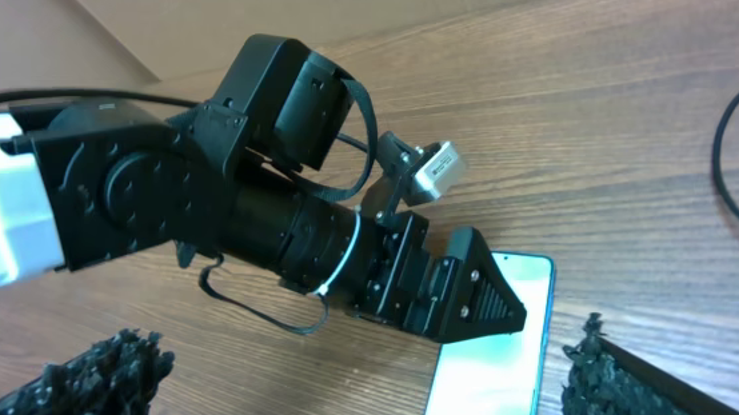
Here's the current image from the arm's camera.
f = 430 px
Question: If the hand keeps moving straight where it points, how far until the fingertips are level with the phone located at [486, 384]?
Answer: Roughly 6.3 inches

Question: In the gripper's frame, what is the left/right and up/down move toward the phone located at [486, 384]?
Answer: Right by 3.4 inches, down by 7.3 inches

